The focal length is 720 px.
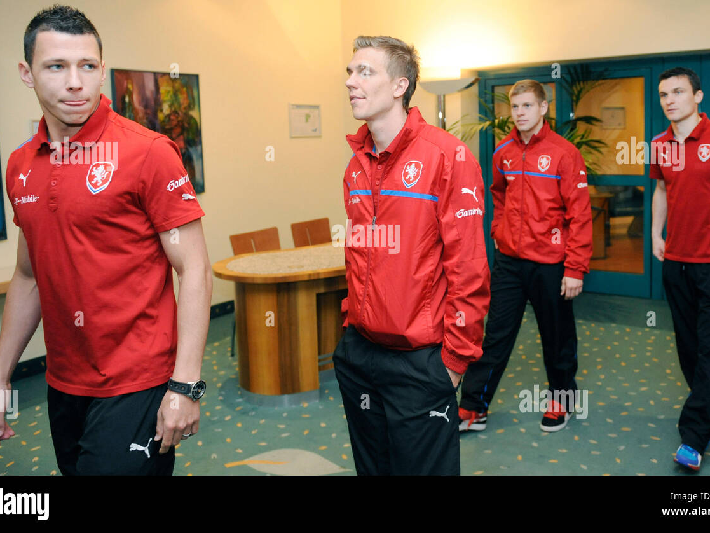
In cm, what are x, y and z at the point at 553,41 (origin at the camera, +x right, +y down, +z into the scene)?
(187, -212, 675)

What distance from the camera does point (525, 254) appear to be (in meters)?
3.72

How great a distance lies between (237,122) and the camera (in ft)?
22.6

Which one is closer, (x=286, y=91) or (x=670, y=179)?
(x=670, y=179)

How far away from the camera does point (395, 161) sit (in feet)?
7.29

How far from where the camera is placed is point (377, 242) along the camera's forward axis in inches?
86.6

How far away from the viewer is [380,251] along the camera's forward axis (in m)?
2.19

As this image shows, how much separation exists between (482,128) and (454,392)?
5.26 meters

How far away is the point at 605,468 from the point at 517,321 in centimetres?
85

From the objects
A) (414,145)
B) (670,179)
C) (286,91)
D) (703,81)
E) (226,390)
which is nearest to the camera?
(414,145)

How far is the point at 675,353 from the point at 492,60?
348 cm

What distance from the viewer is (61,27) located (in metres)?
1.73

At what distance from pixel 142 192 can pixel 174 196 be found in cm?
8

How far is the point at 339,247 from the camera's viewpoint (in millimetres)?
5334

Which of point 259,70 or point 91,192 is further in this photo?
point 259,70

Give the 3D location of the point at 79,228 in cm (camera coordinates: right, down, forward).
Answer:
(-67, -9, 175)

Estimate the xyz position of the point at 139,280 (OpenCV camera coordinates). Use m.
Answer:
(-0.54, 0.03, 1.79)

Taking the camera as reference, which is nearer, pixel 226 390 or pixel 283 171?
pixel 226 390

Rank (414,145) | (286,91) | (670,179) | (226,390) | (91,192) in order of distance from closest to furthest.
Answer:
(91,192), (414,145), (670,179), (226,390), (286,91)

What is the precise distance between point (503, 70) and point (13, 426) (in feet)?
18.2

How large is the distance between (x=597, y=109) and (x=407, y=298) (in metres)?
5.52

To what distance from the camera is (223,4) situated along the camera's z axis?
6.70 meters

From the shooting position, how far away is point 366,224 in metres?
2.26
